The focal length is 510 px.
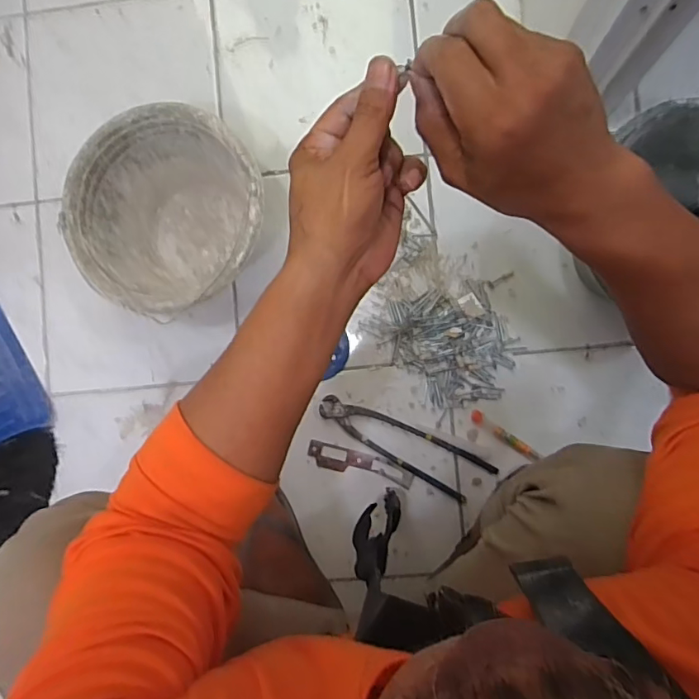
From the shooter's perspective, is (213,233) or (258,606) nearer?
(258,606)

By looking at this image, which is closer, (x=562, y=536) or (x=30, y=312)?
(x=562, y=536)

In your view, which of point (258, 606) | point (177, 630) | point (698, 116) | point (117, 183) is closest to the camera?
point (177, 630)

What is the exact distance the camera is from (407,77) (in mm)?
303

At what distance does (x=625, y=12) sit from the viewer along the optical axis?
1.614 ft

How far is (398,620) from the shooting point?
1.211ft

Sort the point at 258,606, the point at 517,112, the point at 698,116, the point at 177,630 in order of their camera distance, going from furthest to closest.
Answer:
the point at 698,116 > the point at 258,606 > the point at 177,630 > the point at 517,112

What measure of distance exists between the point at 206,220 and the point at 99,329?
0.752ft

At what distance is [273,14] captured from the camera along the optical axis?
0.765 metres

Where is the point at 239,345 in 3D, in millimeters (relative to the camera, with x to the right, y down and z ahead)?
(-73, -2, 339)

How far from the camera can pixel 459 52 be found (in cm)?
25.8

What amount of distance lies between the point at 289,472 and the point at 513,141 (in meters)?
0.580

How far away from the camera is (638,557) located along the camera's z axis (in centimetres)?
30.1

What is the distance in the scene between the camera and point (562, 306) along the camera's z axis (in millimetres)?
711

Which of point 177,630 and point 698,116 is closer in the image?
point 177,630

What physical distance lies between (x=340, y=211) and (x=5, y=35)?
82.7cm

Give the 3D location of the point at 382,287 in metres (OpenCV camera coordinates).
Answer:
(0.048, -0.089, 0.737)

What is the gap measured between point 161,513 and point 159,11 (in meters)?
0.772

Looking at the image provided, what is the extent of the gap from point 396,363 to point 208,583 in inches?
17.90

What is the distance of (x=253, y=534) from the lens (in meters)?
0.675

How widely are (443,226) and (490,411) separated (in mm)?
271

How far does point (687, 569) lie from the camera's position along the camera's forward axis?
262 mm

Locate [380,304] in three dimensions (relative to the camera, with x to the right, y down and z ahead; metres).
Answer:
(0.044, -0.065, 0.735)
